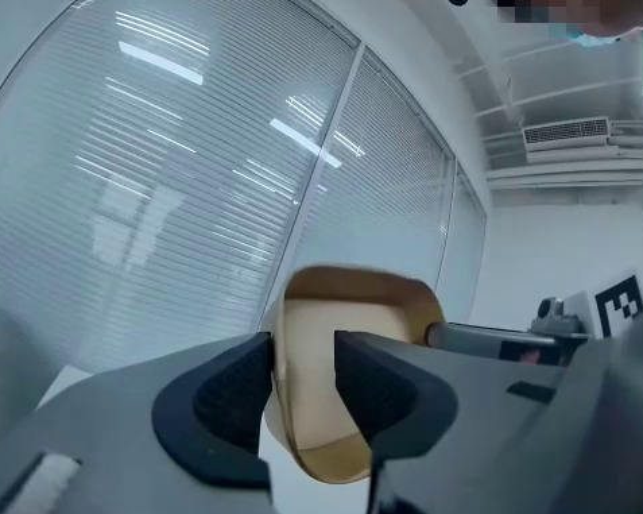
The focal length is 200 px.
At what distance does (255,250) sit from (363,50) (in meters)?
1.06

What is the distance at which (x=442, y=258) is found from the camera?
4.141ft

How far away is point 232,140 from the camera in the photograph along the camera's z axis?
494mm

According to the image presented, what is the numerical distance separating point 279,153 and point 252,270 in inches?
14.95

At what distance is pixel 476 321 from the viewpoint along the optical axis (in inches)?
71.19

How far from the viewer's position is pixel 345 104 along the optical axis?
707mm

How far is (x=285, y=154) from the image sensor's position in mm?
594

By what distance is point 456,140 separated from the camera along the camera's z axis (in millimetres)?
1323

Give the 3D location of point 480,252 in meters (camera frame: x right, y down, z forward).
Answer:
(1.628, -0.009, 1.843)

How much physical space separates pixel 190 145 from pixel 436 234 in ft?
4.30

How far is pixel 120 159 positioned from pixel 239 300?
0.51 meters

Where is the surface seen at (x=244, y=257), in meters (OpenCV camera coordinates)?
(-0.223, 0.002, 0.567)

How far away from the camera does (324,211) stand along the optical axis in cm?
70.4

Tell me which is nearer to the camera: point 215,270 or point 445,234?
point 215,270

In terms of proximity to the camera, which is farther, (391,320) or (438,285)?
(438,285)

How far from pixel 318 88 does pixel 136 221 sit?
768 mm

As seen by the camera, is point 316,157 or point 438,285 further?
point 438,285

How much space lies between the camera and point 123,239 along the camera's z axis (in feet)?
1.20

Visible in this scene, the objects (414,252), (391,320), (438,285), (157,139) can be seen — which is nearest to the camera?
(391,320)

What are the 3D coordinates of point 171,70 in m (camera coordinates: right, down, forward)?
(-0.415, -0.526, 0.344)

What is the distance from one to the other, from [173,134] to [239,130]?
0.625ft

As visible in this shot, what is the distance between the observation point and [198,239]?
48.3 centimetres

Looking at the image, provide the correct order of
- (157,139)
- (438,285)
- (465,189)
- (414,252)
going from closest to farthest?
(157,139)
(414,252)
(438,285)
(465,189)
